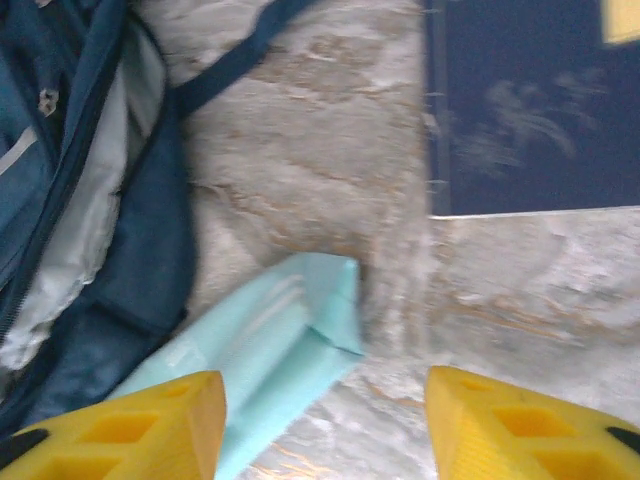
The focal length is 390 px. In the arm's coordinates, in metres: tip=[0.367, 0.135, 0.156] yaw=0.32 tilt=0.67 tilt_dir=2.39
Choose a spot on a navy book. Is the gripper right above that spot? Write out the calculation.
Navy book: at (530, 110)
Going straight down, the gripper lands at: (411, 330)
Error right in the image ~ 0.065 m
Error up in the image ~ 0.111 m
Image right, in the arm's axes = (cos(yaw), sin(yaw)) = (cos(0.32), sin(0.32)) = (0.949, 0.315)
Image up, in the arm's axes = (-sin(yaw), cos(yaw)) = (-0.315, 0.949)
Move = error right * image right + error up * image up = 0.065 * (0.949, 0.315) + 0.111 * (-0.315, 0.949) = (0.027, 0.126) m
Goal = tip + move = (0.367, 0.135) + (0.027, 0.126) = (0.394, 0.261) m
Distance to move = sqrt(0.027**2 + 0.126**2) = 0.129 m
Lined up (within 0.02 m)? 0.129 >= 0.02, so no
